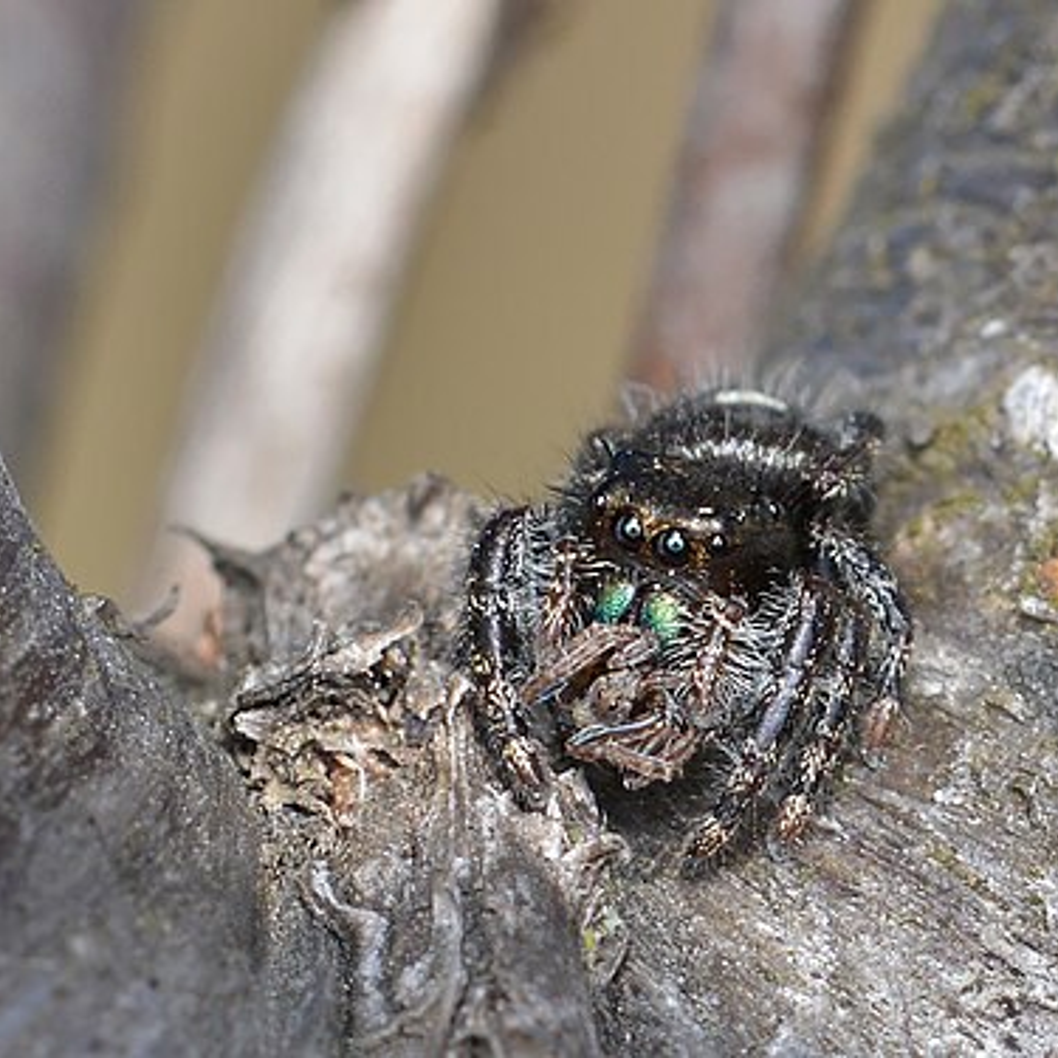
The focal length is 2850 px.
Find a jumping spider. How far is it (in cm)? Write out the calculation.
Pixel: (695, 610)
Opposite edges: (481, 734), (870, 503)
Apparent span = √((870 − 481)² + (734 − 503)²) = 452 px
Actual span ≈ 1.2 cm
Distance from the camera = focal length × actual span / apparent span = 2850 × 1.2 / 452 = 7.6 cm
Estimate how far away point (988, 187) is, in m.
0.089
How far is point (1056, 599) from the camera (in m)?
0.075
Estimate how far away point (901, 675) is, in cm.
7.5
